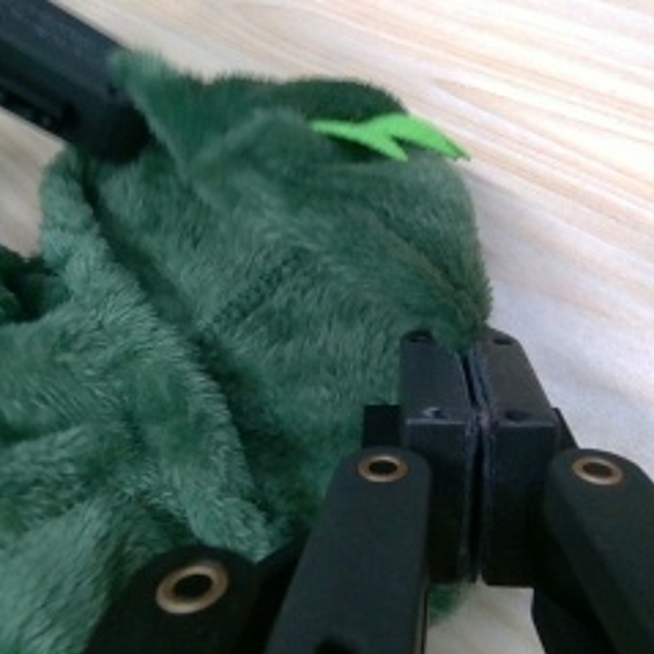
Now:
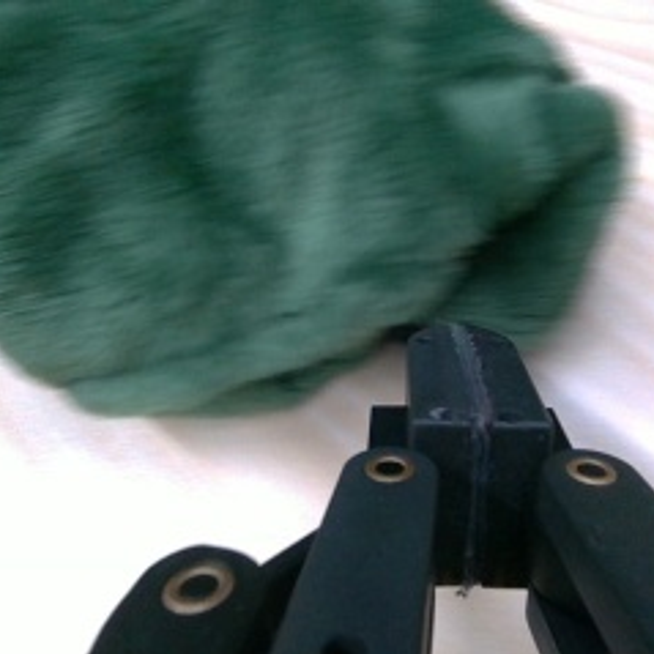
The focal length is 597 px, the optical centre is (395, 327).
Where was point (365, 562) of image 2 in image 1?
on the gripper
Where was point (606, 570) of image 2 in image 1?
on the gripper
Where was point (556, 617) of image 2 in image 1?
on the gripper
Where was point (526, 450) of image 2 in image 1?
on the gripper
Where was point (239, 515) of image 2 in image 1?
out of view
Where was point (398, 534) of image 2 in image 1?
on the gripper
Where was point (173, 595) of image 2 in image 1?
on the gripper
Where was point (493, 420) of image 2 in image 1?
on the gripper
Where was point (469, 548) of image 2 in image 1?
on the gripper
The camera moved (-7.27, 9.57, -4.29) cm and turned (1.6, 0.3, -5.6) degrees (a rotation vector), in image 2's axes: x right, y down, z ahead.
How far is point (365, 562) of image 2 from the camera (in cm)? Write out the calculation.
Same point in image 1: it moves with the camera, so can't triangulate
Estimated depth ≈ 5.6 cm
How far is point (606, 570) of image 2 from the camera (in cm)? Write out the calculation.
Same point in image 1: it moves with the camera, so can't triangulate
Estimated depth ≈ 5.5 cm
